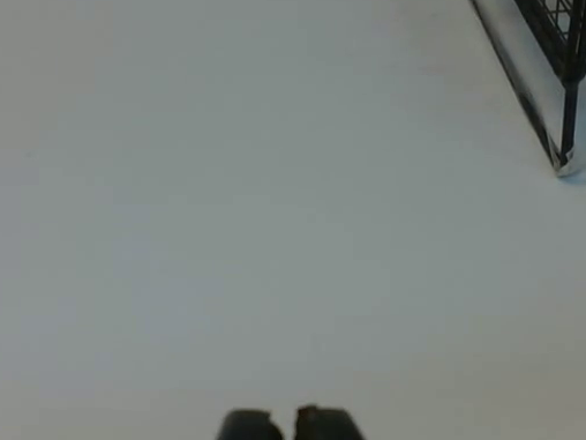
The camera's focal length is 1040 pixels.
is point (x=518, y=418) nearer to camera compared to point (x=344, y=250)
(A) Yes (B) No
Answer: A
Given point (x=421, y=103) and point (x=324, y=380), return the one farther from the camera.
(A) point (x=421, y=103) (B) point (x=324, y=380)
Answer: A
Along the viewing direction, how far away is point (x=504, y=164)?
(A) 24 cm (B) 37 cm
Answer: B
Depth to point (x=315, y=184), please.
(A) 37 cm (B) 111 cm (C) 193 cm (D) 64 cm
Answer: A
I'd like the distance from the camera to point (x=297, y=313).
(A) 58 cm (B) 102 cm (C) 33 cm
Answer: C
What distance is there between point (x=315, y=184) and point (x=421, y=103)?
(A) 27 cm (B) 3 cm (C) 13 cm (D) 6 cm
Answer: D
